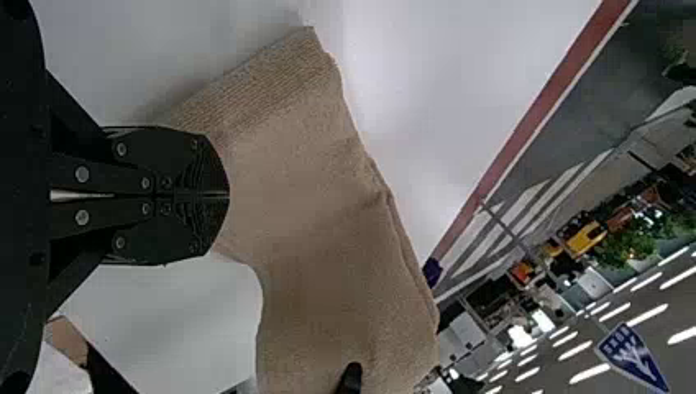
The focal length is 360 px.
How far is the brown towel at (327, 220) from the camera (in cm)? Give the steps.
Physical size ≈ 16.3 cm
Edges: (228, 255), (391, 198)
Size in pixels = √((391 − 228)² + (255 − 198)²) = 173 px
Distance = focal length × physical size / size in pixels = 360 × 16.3 / 173 = 33.9 cm
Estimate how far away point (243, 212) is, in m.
0.295
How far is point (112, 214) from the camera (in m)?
0.117
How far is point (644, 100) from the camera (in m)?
4.325
